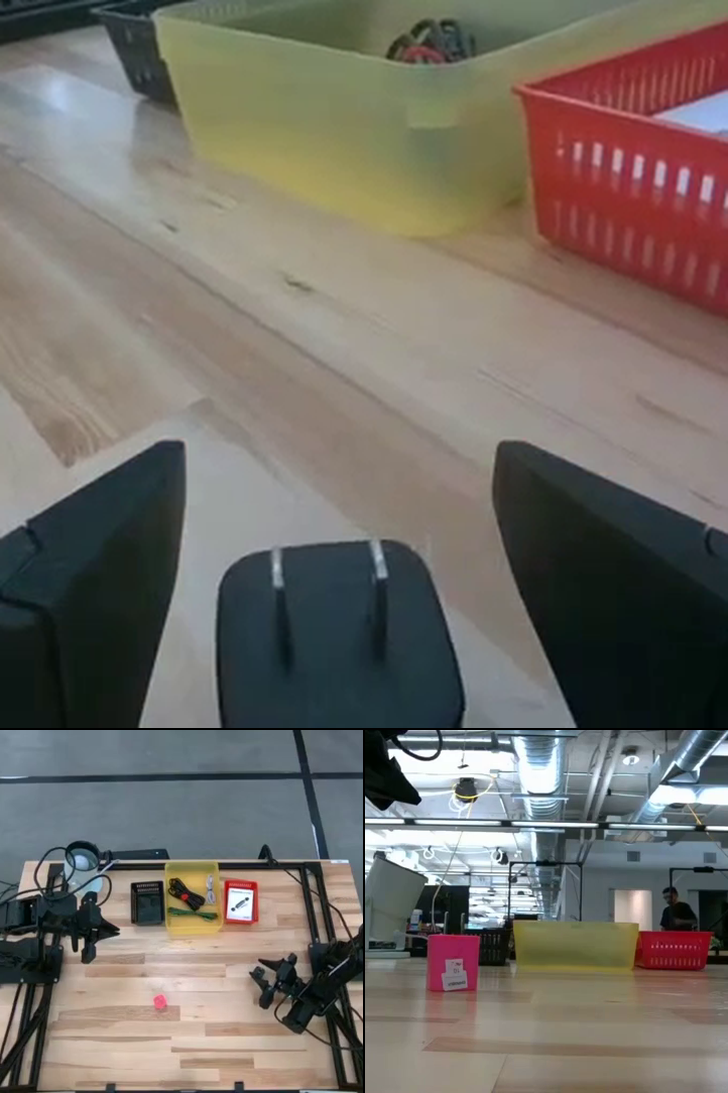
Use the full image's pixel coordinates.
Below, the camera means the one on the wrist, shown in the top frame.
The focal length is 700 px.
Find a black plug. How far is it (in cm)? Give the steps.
Pixel: (337, 641)
Edge pixels: (217, 633), (450, 633)
Apparent size = 450 − 217 = 233 px
Actual size ≈ 3.1 cm
Depth = focal length × actual size / apparent size = 700 × 3.1 / 233 = 9.3 cm
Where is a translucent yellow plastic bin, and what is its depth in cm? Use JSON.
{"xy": [449, 75], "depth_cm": 22.5}
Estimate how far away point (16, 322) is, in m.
0.244
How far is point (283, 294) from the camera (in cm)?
24.7
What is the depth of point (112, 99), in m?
0.459
